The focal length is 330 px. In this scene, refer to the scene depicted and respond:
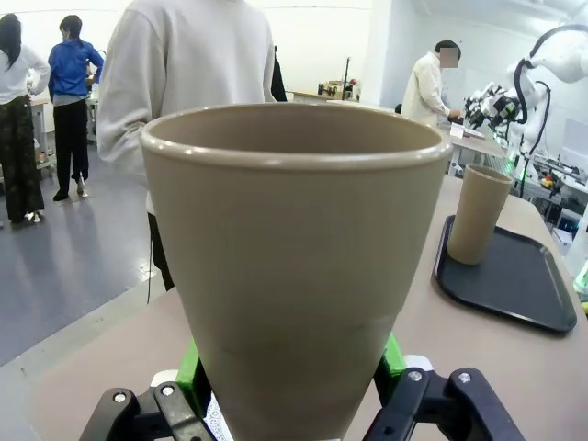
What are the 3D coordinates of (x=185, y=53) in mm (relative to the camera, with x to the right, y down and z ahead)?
(-202, -314, 537)

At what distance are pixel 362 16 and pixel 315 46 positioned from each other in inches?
34.25

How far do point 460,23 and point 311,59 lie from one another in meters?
2.583

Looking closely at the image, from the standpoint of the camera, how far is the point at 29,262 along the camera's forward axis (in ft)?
5.559

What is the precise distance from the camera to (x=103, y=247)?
2.001 meters

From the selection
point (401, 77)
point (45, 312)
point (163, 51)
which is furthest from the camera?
point (401, 77)

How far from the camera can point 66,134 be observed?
92.61 inches

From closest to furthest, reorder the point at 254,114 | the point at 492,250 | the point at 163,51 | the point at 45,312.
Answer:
the point at 254,114 < the point at 163,51 < the point at 492,250 < the point at 45,312

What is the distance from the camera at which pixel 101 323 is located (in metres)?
1.385

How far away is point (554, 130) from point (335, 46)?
146.17 inches

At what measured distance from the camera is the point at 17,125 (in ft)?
5.844

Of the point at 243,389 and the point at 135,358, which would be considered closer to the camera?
the point at 243,389

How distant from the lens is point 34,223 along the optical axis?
2.126m

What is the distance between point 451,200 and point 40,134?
4409 mm

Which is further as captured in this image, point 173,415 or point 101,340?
point 101,340

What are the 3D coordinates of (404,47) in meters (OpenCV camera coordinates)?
(1.609, -2.587, 4.235)

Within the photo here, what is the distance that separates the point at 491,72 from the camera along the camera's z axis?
4.336 meters

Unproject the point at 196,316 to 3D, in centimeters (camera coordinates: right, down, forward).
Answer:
(-2.4, 2.2, 7.6)

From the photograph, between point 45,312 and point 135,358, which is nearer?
point 135,358

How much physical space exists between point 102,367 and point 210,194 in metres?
0.317

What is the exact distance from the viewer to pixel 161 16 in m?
0.476

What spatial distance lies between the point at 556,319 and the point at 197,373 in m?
0.534

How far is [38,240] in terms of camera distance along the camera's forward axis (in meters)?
1.935
